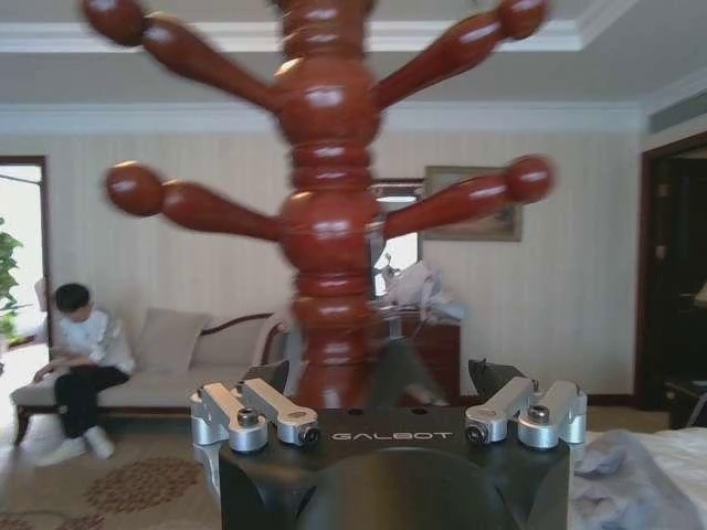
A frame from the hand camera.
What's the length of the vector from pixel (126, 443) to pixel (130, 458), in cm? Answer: 27 centimeters
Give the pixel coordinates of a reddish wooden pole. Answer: (326, 221)
